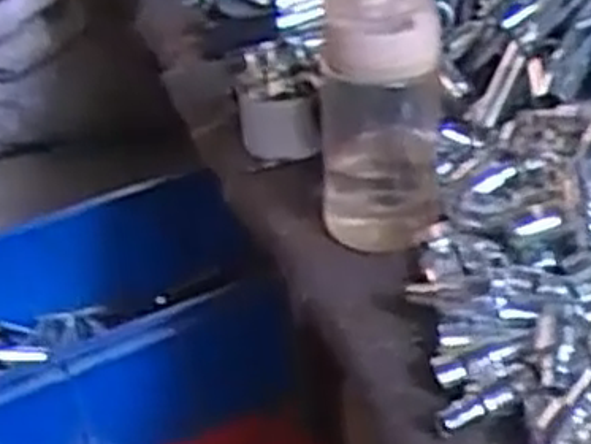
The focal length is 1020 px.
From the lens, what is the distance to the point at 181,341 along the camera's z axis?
3.069ft

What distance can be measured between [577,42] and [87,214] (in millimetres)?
684

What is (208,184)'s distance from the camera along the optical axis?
117.1cm

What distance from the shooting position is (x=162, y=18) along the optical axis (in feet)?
3.583

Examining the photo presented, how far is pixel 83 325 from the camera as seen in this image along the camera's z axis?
117.3 centimetres

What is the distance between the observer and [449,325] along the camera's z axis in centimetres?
53.1

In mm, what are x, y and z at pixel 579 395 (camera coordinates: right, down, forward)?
(126, 77, 447)

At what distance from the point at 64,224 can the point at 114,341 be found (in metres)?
0.279

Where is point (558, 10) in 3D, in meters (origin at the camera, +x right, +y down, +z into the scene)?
(0.182, -0.146, 0.684)

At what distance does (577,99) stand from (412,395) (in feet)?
0.733

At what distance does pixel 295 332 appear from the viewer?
3.049 feet

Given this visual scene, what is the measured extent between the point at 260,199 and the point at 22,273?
50.8 cm

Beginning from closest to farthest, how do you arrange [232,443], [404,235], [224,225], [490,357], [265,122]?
[490,357], [404,235], [265,122], [232,443], [224,225]

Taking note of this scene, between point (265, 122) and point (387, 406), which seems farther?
point (265, 122)

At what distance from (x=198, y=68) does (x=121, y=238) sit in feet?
1.051

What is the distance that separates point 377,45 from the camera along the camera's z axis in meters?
0.556

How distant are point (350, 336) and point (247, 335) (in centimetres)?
37.4

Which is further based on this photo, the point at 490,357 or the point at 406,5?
the point at 406,5

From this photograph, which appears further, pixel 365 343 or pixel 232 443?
pixel 232 443

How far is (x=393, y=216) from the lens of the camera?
656mm

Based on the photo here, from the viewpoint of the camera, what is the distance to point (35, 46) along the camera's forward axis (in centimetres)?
202.5

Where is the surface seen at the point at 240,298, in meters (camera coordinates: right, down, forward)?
(-0.048, 0.067, 0.925)

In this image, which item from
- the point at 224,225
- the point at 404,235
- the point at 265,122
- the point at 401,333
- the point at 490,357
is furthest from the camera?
the point at 224,225
